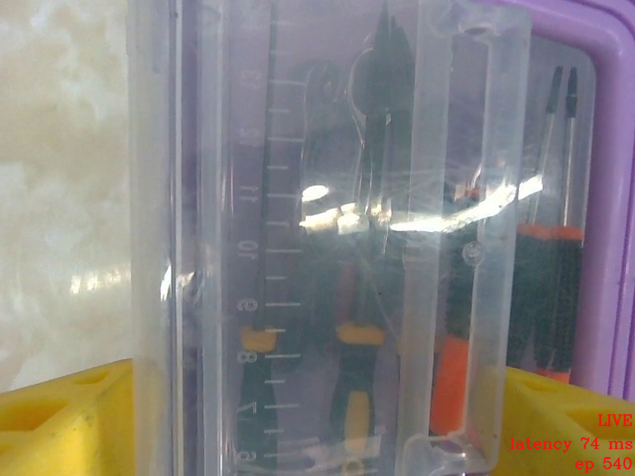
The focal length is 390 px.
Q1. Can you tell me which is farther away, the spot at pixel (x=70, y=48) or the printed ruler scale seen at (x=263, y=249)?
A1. The spot at pixel (x=70, y=48).

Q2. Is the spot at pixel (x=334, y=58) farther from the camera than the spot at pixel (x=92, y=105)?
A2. No.

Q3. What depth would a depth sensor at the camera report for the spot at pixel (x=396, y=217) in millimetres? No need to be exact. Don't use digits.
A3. One hundred three millimetres.

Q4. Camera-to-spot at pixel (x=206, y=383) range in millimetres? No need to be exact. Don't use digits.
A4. Ninety-one millimetres.

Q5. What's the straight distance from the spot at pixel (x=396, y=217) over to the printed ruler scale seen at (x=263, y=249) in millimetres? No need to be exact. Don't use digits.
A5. Thirty-six millimetres.

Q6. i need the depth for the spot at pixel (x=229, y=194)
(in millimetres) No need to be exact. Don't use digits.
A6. Ninety-four millimetres.

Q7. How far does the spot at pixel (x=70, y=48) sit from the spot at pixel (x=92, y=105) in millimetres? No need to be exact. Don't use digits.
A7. Twenty-seven millimetres.

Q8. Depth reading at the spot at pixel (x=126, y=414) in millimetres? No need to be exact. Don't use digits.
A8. Eighty-three millimetres.

